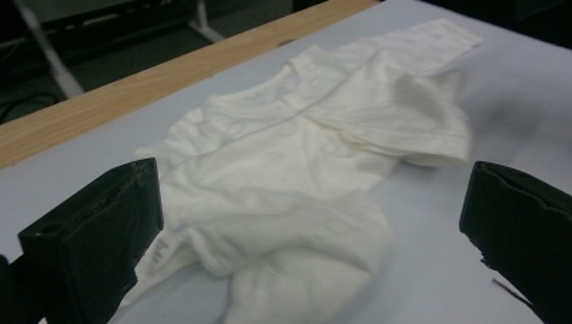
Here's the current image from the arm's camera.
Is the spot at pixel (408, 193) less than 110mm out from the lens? no
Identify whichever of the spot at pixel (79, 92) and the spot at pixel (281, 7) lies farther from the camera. spot at pixel (281, 7)
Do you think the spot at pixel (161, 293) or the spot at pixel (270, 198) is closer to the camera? spot at pixel (161, 293)
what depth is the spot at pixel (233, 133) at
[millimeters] 284
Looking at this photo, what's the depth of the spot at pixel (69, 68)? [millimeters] 1483
